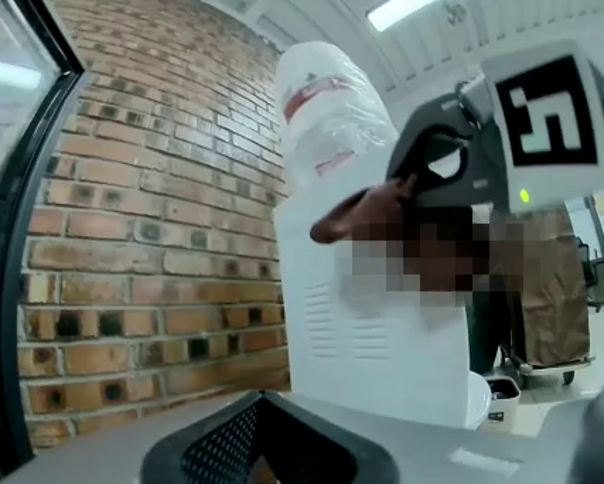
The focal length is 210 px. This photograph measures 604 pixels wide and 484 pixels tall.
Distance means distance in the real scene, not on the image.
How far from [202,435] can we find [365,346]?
263 mm

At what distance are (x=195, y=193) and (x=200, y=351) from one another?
36.3 cm

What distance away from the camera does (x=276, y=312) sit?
0.548m

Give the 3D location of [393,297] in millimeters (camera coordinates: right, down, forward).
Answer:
(118, 66, 261)

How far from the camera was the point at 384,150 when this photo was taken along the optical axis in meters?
0.304

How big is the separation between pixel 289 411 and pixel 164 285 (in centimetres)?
37.7

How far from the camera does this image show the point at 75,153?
0.276 m

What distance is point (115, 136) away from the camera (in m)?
0.352

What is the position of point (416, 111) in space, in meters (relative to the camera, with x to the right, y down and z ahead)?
(0.102, -0.116, 0.175)

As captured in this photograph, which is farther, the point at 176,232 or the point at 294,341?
the point at 176,232

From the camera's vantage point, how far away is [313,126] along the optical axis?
0.427 m

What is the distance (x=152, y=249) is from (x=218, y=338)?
9.13 inches

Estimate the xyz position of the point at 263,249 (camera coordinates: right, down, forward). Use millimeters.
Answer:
(-104, 20, 582)

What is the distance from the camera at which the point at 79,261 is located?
24.0 centimetres

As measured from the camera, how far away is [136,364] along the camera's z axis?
10.00 inches

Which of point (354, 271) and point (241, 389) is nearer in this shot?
point (354, 271)

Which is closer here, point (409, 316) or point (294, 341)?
point (409, 316)

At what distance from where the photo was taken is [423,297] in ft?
0.784

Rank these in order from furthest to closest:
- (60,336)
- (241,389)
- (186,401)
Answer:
1. (241,389)
2. (186,401)
3. (60,336)

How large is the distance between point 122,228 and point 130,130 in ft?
0.838

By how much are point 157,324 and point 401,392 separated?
404 mm

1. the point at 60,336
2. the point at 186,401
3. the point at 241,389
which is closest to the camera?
the point at 60,336

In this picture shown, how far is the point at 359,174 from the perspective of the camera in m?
0.324
